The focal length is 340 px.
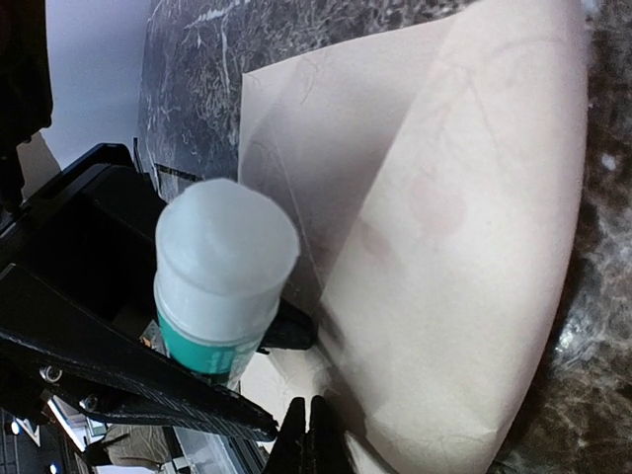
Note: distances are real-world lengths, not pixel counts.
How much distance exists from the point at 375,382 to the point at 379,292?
2.2cm

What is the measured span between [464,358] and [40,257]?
107 mm

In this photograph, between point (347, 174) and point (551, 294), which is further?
point (347, 174)

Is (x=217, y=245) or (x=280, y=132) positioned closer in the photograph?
(x=217, y=245)

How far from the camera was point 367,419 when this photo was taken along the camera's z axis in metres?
0.074

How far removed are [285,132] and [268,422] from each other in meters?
0.074

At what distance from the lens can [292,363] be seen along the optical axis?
103 millimetres

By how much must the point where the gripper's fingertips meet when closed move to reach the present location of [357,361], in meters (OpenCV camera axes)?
(0.012, -0.023, -0.018)

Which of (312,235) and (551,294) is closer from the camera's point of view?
(551,294)

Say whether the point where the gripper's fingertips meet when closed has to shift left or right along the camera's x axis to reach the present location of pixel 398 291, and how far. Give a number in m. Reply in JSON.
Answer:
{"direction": "right", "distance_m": 0.017}

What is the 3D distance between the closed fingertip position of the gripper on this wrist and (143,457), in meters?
2.675

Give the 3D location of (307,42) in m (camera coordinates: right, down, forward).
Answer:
(0.000, -0.052, 0.080)

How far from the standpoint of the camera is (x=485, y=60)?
0.042 meters

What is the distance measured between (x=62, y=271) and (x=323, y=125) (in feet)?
0.285

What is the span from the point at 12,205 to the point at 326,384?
0.361ft

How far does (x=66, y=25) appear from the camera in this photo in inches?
12.41

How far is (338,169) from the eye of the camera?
0.244ft

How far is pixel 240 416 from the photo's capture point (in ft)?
0.208

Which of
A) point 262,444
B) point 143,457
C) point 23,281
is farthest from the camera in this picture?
point 143,457

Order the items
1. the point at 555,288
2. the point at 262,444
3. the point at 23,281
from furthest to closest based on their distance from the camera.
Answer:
the point at 262,444 → the point at 23,281 → the point at 555,288

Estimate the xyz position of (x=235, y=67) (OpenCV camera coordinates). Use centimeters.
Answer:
(-2.8, -6.7, 12.0)

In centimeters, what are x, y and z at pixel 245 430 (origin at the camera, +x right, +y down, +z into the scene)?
(-1.3, 4.2, 6.5)

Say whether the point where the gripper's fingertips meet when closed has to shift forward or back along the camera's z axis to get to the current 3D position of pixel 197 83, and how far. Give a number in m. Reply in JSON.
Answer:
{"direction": "forward", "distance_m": 0.070}

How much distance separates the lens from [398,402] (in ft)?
0.213

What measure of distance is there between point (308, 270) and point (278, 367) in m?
0.044

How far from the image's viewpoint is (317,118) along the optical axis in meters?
0.079

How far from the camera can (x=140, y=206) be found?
90 mm
